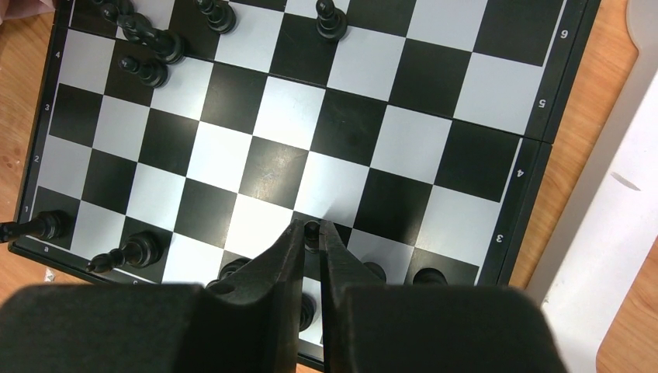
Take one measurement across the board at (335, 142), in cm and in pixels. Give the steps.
Actual size ≈ 28.6 cm
Endpoints: (32, 142), (551, 142)
Size in the image = 551 - 32 = 519 px
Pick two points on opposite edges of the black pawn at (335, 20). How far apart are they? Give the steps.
Actual size ≈ 1.5 cm
Endpoints: (316, 20), (347, 20)
Size in the image = 347 - 316 = 31 px
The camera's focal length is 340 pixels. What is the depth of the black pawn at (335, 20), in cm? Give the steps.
Depth = focal length · actual size / size in the image = 340 · 1.5 / 31 = 16.5 cm
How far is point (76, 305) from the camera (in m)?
0.033
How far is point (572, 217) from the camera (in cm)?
15.5
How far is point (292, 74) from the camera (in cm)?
17.1
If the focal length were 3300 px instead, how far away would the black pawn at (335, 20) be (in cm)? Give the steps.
Depth = focal length · actual size / size in the image = 3300 · 1.5 / 31 = 159.7 cm
